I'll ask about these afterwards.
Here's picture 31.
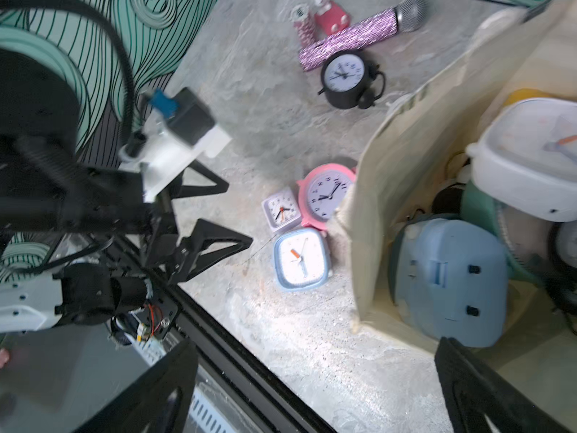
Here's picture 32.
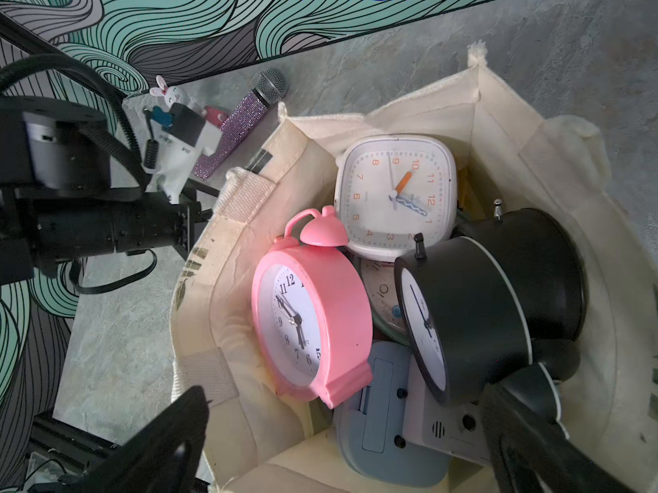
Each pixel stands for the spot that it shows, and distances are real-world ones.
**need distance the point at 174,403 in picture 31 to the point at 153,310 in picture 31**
0.480 m

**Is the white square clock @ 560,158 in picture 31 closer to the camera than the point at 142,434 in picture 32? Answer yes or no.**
no

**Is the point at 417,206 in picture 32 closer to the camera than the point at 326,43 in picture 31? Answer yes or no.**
yes

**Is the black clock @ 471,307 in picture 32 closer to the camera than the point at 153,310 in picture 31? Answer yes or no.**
yes

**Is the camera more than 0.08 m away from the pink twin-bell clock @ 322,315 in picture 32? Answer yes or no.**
yes

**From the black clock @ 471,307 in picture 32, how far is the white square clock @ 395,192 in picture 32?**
0.102 m

